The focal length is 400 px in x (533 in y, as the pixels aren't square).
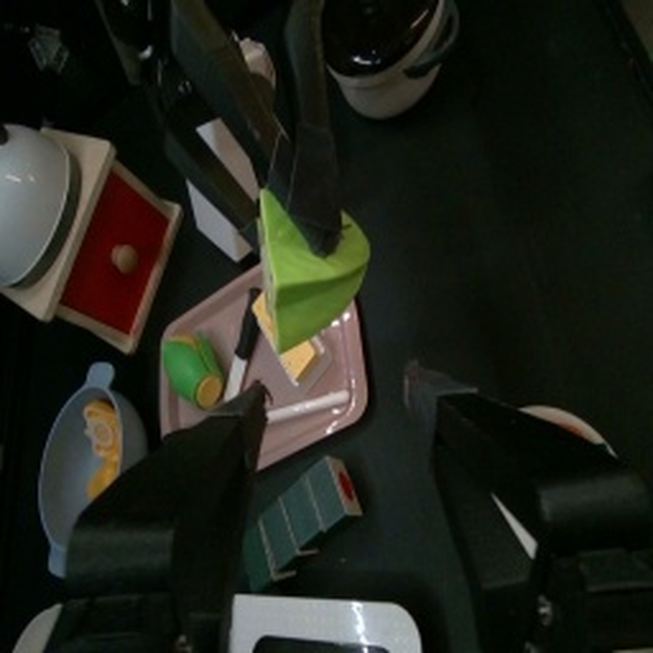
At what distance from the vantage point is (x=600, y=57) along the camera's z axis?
0.350 metres

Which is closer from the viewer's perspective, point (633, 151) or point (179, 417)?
point (633, 151)

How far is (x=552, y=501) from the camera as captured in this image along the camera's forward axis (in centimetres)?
7.2

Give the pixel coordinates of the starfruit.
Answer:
(312, 269)

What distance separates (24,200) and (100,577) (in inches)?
16.23

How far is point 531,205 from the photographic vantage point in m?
0.347

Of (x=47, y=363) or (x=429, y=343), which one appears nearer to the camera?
(x=429, y=343)

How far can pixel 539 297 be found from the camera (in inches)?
12.92

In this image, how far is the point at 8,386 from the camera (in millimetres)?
602

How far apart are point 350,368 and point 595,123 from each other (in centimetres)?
26.5

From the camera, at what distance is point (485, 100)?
38.7 centimetres

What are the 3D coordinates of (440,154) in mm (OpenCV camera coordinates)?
(111, -130, 395)

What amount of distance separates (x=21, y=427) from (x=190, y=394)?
364 mm

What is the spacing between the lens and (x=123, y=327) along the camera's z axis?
1.598 ft

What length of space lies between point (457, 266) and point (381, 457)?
14.7 centimetres

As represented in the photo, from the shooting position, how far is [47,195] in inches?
15.13

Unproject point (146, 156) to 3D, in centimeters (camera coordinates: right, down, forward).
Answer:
(-27.5, -19.7, 60.3)

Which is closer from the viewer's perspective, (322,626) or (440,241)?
(322,626)
